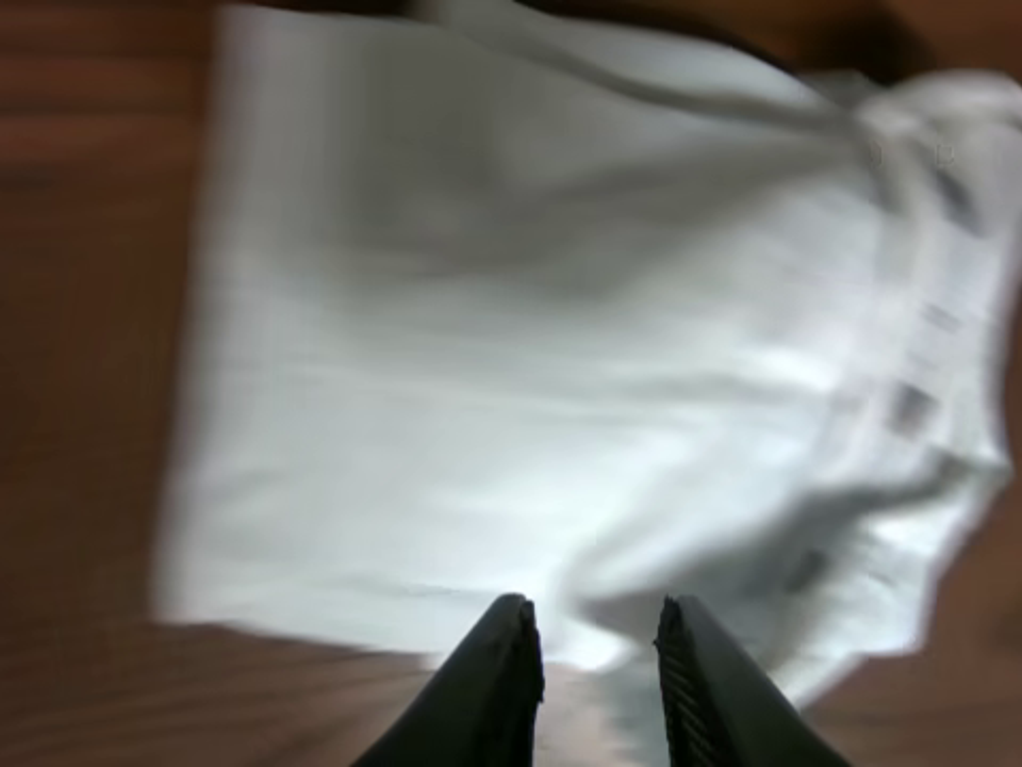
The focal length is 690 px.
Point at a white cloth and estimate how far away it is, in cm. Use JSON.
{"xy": [612, 273], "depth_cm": 22.2}
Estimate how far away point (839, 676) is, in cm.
26.4
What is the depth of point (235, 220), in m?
0.201
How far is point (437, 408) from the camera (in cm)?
22.0
